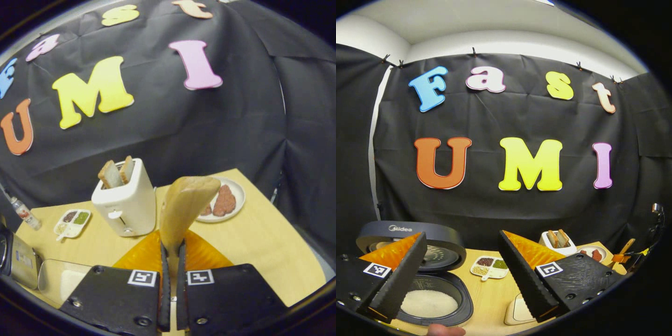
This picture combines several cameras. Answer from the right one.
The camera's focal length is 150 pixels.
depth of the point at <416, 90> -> That's 68.3 centimetres.
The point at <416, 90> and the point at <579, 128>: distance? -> Best guess: 100.1 centimetres.
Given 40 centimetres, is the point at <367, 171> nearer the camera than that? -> no
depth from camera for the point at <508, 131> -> The camera is 76.8 centimetres from the point at <508, 131>.
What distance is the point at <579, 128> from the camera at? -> About 75.5 centimetres.
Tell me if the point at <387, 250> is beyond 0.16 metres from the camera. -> no
